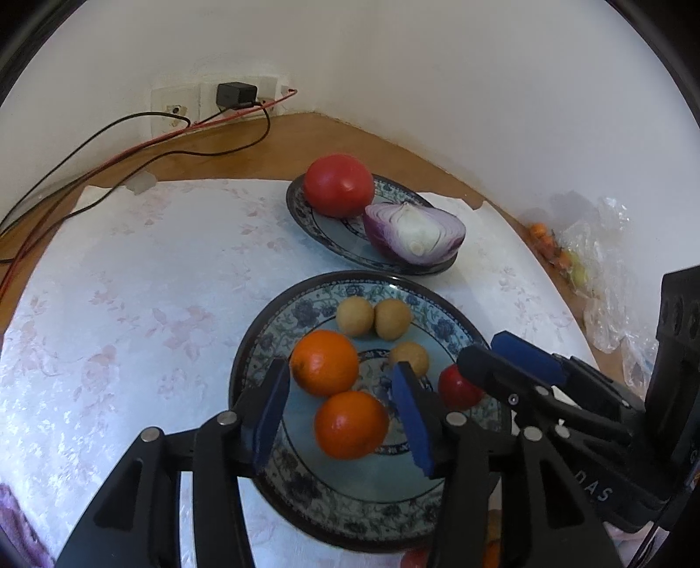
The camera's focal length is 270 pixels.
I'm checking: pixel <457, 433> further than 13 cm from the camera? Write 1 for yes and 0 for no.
0

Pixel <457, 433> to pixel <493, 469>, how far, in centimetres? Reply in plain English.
The straight-line distance between pixel <457, 433> and pixel <493, 469> is 1.9 cm.

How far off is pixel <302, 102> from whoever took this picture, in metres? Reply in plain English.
Seen from the camera, pixel <302, 102> lies at a depth of 0.503 m.

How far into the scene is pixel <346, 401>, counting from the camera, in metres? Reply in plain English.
Seen from the camera, pixel <346, 401> lies at a depth of 0.111 m.

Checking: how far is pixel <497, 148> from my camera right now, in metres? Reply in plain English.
Looking through the camera, pixel <497, 148> is about 0.396 m away.

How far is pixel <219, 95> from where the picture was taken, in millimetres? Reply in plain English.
Pixel <219, 95> sits 319 mm from the camera.

